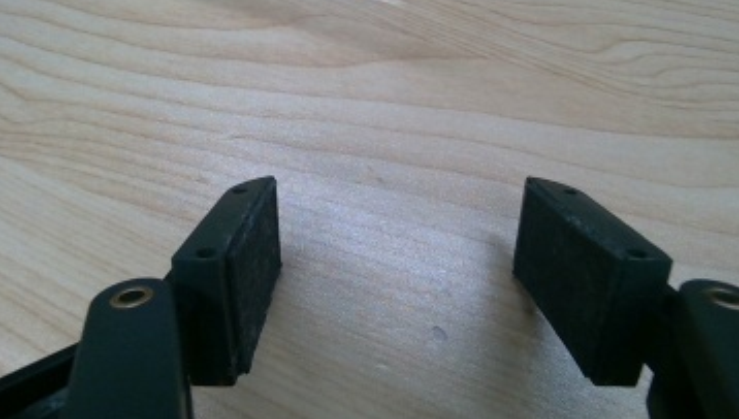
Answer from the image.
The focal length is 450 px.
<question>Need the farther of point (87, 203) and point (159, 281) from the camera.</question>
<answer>Point (87, 203).</answer>
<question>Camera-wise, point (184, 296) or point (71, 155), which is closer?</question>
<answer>Point (184, 296).</answer>
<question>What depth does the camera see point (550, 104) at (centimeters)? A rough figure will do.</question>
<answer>13 cm.</answer>
